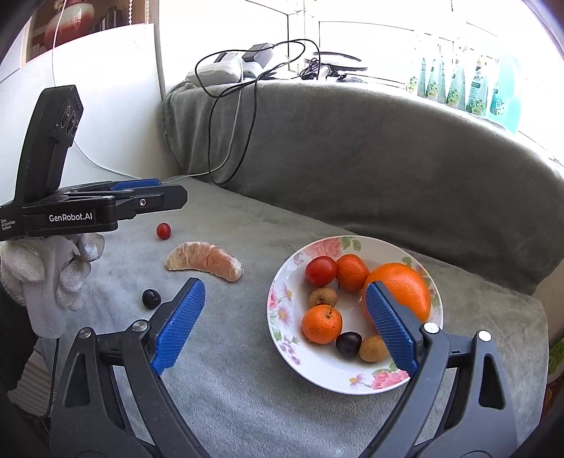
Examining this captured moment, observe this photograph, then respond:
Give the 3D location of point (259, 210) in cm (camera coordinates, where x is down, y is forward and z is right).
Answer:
(-1.9, 34.6, -3.8)

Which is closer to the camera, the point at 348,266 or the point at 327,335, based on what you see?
the point at 327,335

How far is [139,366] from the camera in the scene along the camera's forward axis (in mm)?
46

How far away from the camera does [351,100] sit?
222 millimetres

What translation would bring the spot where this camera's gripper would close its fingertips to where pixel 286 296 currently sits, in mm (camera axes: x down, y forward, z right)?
(36, 75, 3)

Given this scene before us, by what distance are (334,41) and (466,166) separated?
955 millimetres

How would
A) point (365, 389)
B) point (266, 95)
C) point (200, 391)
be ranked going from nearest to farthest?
point (365, 389) → point (200, 391) → point (266, 95)

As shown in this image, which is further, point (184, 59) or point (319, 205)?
point (184, 59)

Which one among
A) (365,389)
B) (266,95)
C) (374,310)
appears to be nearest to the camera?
(374,310)

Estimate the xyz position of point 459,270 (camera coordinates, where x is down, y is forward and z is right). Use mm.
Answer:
(69, 229, 252)

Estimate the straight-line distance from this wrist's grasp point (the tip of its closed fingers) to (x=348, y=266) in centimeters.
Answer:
10.2

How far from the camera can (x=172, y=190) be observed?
0.148 metres

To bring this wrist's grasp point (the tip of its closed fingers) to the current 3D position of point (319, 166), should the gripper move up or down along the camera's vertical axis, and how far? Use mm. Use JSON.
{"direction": "up", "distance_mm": 116}

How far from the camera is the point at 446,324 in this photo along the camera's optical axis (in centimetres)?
17.6

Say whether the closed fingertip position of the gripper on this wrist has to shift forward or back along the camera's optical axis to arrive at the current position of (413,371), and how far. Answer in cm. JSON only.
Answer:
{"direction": "back", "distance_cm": 7.7}

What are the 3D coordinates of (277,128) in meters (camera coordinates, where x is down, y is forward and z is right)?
(-0.136, 0.295, -0.008)

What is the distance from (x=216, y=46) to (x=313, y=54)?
0.403 m

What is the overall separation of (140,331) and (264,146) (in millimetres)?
309

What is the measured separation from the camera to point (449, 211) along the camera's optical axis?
0.744 ft

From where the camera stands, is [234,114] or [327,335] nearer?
[327,335]

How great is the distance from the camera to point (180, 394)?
13.6 centimetres

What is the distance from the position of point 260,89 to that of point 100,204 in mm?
267

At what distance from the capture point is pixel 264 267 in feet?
0.856

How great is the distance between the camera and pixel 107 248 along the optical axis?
0.923ft

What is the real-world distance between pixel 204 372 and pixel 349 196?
28.5 cm

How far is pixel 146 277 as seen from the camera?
0.246 meters

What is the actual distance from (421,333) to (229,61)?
44.7 cm
